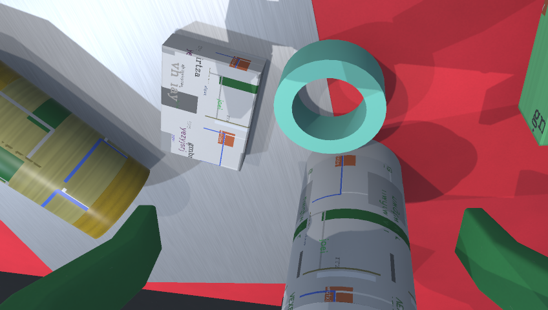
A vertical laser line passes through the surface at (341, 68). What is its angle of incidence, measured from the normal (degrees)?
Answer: 0
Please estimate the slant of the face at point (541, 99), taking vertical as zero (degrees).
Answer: 0
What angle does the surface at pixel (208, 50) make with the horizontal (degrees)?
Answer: 90
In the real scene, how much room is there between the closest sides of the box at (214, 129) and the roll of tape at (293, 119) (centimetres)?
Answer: 0.8
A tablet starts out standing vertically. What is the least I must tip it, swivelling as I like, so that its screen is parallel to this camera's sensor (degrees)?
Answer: 48
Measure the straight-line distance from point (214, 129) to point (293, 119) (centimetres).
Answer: 4.2
